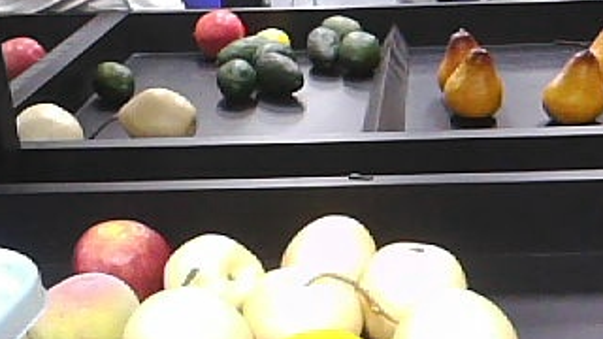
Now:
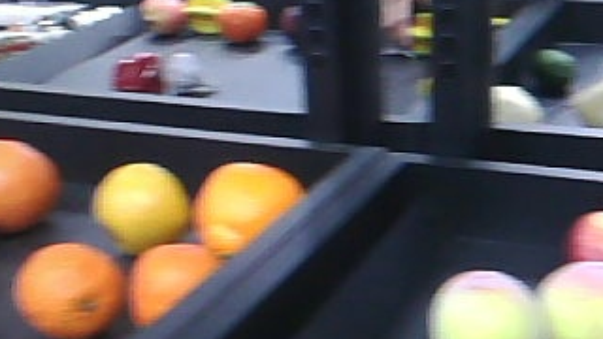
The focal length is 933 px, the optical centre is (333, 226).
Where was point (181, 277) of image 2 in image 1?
out of view
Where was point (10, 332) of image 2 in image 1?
out of view
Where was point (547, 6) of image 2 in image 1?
[115, 19]
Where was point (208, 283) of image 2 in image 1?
out of view
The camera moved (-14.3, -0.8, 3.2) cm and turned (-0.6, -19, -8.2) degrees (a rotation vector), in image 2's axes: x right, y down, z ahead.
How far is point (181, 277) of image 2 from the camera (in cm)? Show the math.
Match in image 1: out of view, so can't triangulate
Depth ≈ 68.1 cm
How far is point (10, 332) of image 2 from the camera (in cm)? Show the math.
Match in image 1: out of view, so can't triangulate
Depth ≈ 73.7 cm
